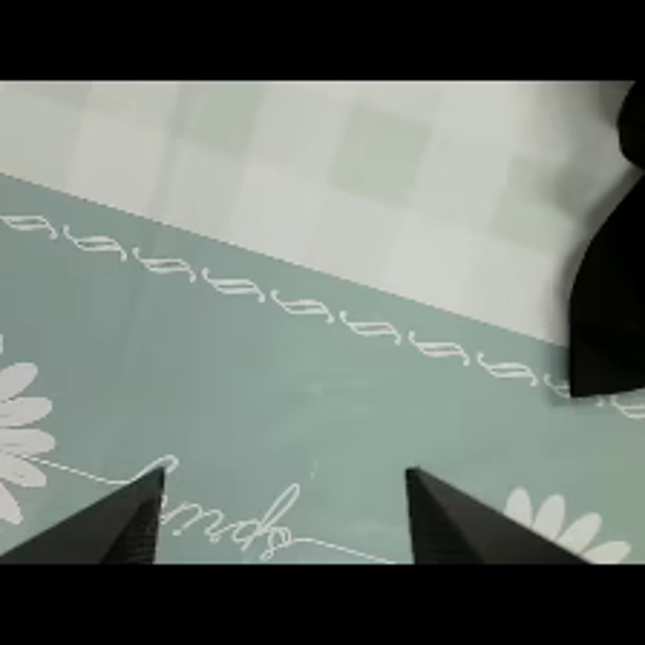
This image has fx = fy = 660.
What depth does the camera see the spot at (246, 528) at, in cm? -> 34.9 cm
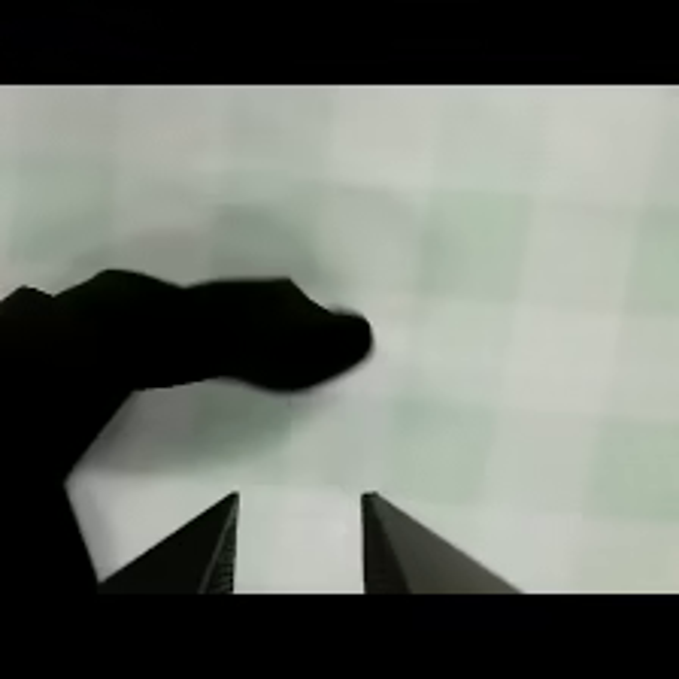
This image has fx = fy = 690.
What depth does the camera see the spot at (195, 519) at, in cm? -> 17.2 cm
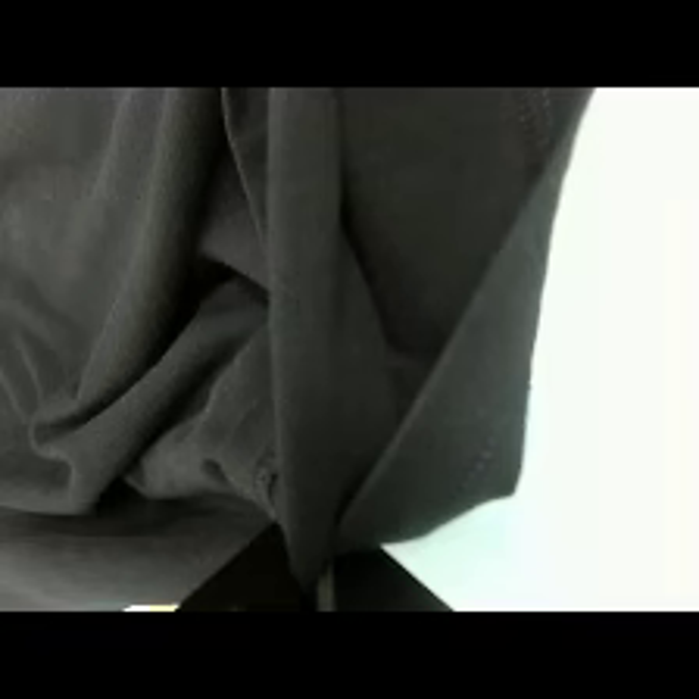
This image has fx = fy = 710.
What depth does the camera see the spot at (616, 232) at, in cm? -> 14.4 cm
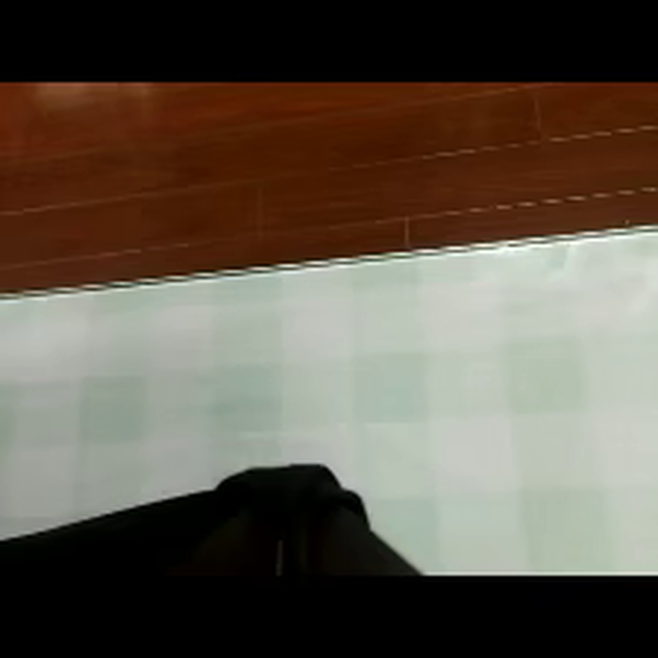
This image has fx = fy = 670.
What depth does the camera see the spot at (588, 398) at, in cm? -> 33.7 cm
